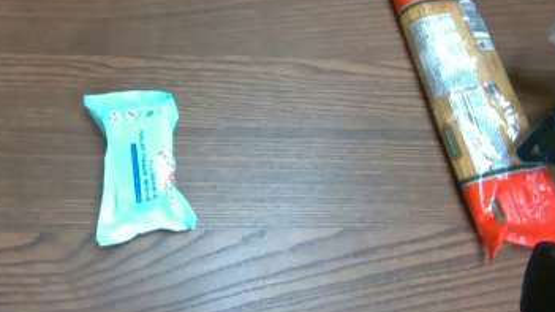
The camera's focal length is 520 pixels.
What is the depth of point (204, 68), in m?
0.49
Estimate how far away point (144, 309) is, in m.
0.40
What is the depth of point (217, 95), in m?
0.48
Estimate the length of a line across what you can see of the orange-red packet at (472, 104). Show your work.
True size ≈ 8.0 cm
Endpoints: (434, 122), (511, 88)
Size in pixels = √((511 - 434)² + (122 - 88)²) = 84 px
